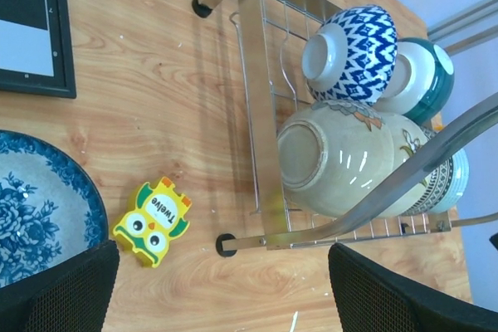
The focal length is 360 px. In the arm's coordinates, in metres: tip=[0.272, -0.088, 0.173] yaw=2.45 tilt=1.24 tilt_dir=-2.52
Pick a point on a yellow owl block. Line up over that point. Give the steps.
Yellow owl block: at (151, 225)
Where the gripper would land: (93, 269)
Error right in the image: about 0.037 m
Error up in the image: about 0.037 m
Image right, in the arm's axes = (cos(yaw), sin(yaw)) = (cos(2.45), sin(2.45)) = (-0.770, 0.638)
Image up, in the arm's axes = (-sin(yaw), cos(yaw)) = (-0.638, -0.770)
Move = error right * image right + error up * image up = 0.037 * (-0.770, 0.638) + 0.037 * (-0.638, -0.770) = (-0.052, -0.005) m
Goal = tip + move = (0.272, -0.088) + (-0.052, -0.005) = (0.220, -0.093) m
Length of the move = sqrt((-0.052)^2 + (-0.005)^2) = 0.052 m
Lined up already (within 0.02 m)? 0.052 >= 0.02, so no
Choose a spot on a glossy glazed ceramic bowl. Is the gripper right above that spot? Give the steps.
Glossy glazed ceramic bowl: at (417, 90)
Where the gripper would land: (93, 269)
Error right in the image: about 0.313 m
Error up in the image: about 0.224 m
Image right, in the arm's axes = (cos(yaw), sin(yaw)) = (cos(2.45), sin(2.45)) = (-0.770, 0.638)
Image up, in the arm's axes = (-sin(yaw), cos(yaw)) = (-0.638, -0.770)
Move = error right * image right + error up * image up = 0.313 * (-0.770, 0.638) + 0.224 * (-0.638, -0.770) = (-0.384, 0.027) m
Goal = tip + move = (0.272, -0.088) + (-0.384, 0.027) = (-0.112, -0.061) m
Length of the move = sqrt((-0.384)^2 + 0.027^2) = 0.385 m
Lined up (within 0.02 m)? 0.385 >= 0.02, so no
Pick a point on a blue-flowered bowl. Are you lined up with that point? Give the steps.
Blue-flowered bowl: at (349, 53)
Where the gripper would land: (93, 269)
Error right in the image: about 0.187 m
Error up in the image: about 0.217 m
Image right, in the arm's axes = (cos(yaw), sin(yaw)) = (cos(2.45), sin(2.45)) = (-0.770, 0.638)
Image up, in the arm's axes = (-sin(yaw), cos(yaw)) = (-0.638, -0.770)
Move = error right * image right + error up * image up = 0.187 * (-0.770, 0.638) + 0.217 * (-0.638, -0.770) = (-0.282, -0.048) m
Goal = tip + move = (0.272, -0.088) + (-0.282, -0.048) = (-0.010, -0.136) m
Length of the move = sqrt((-0.282)^2 + (-0.048)^2) = 0.286 m
Lined up (within 0.02 m)? 0.286 >= 0.02, so no
